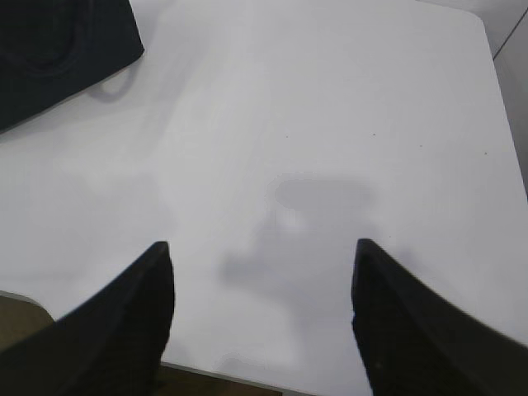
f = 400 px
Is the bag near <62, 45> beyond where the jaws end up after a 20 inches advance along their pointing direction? No
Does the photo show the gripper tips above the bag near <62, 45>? No
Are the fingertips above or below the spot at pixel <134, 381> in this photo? Above
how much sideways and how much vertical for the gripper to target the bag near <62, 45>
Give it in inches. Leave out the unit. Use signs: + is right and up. [-6.7, 1.3]
